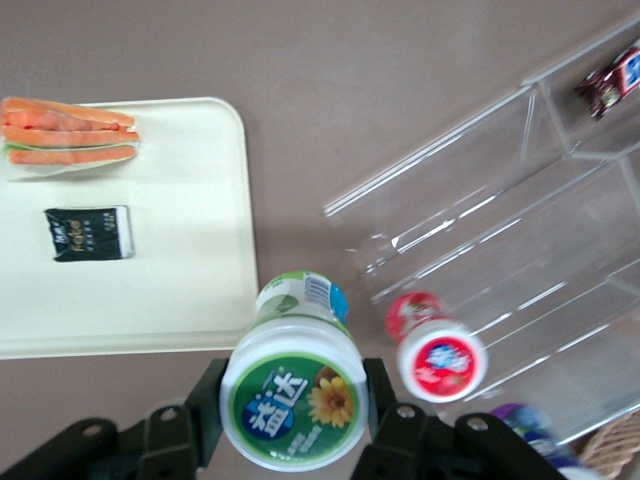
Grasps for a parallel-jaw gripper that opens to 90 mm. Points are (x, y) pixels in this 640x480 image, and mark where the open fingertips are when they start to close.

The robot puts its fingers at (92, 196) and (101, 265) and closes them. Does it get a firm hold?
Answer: Yes

